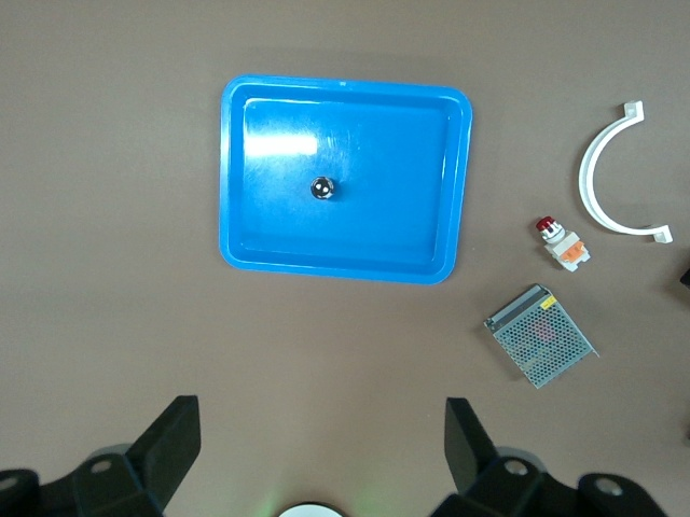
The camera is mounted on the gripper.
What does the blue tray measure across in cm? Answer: 33.2
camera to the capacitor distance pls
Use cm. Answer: 54.9
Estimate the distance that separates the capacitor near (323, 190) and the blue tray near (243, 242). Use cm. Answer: 15.4
